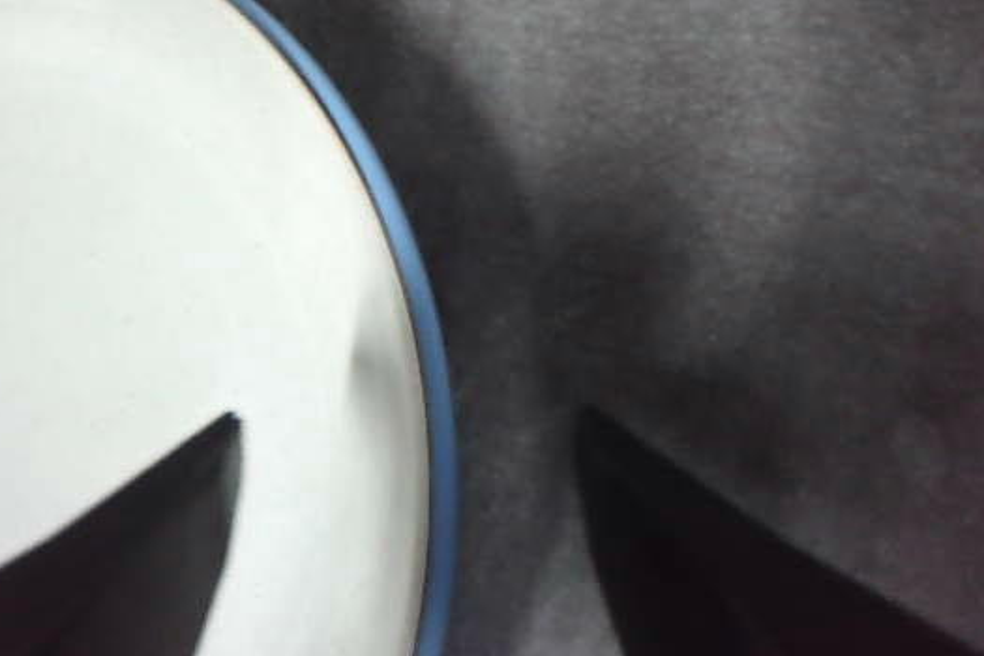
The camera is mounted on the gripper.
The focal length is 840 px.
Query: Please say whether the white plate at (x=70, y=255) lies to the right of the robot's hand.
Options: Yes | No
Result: No
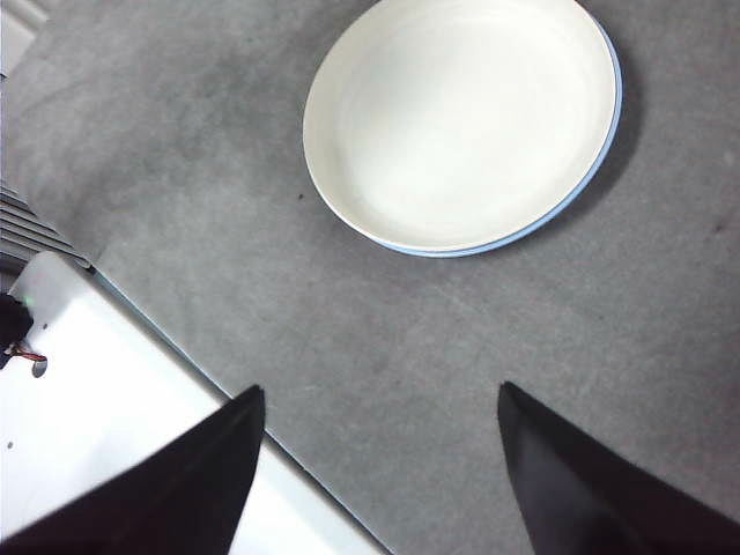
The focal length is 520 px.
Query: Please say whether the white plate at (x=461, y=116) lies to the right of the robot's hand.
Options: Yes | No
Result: Yes
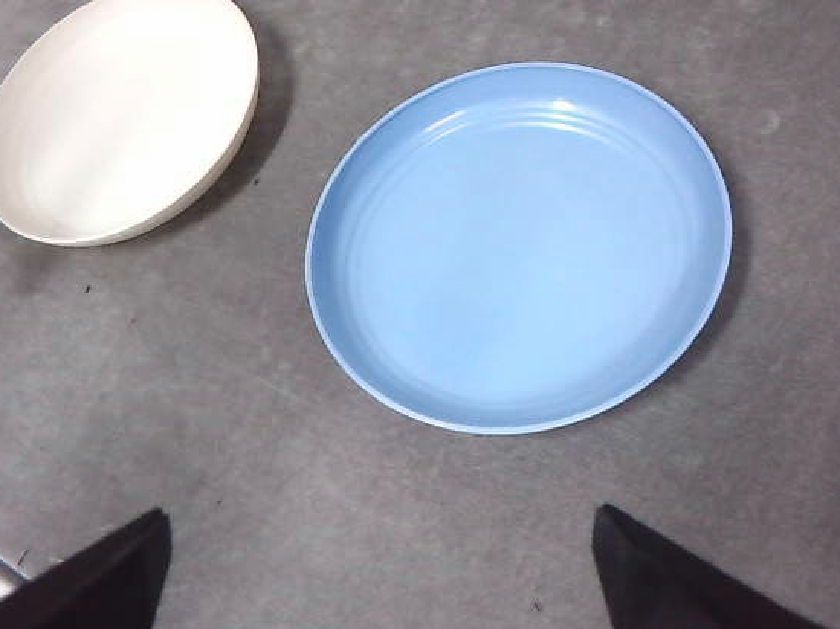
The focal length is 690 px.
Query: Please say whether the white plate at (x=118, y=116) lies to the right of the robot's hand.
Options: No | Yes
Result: No
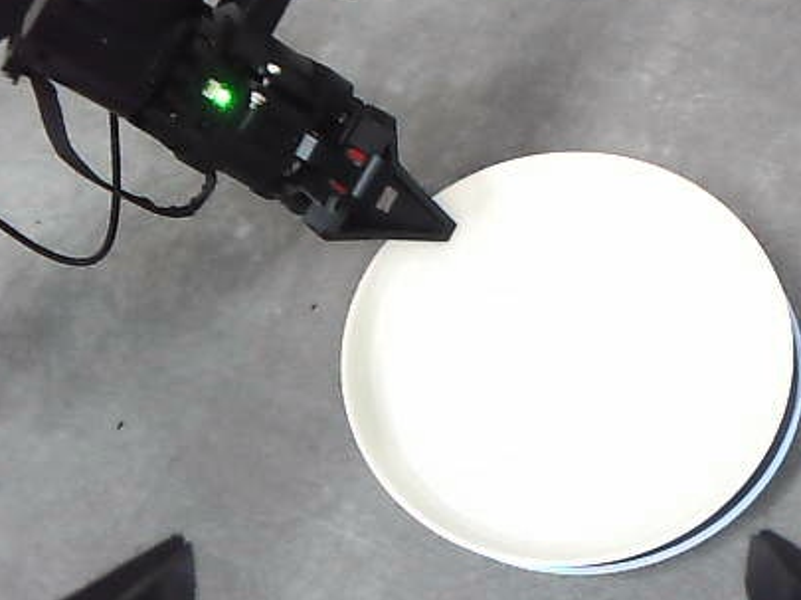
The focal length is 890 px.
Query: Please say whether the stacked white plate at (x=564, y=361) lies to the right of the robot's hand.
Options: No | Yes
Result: Yes
